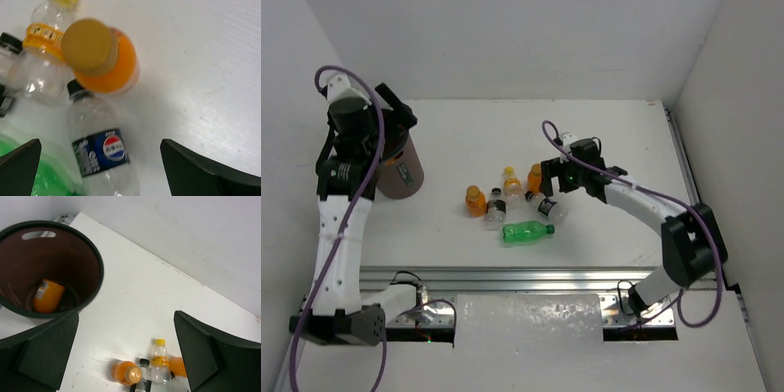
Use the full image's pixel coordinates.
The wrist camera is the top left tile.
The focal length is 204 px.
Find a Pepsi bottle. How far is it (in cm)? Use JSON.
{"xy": [105, 160], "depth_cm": 20.7}
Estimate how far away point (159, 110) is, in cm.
24.5
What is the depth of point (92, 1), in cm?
25.8
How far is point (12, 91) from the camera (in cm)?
25.0
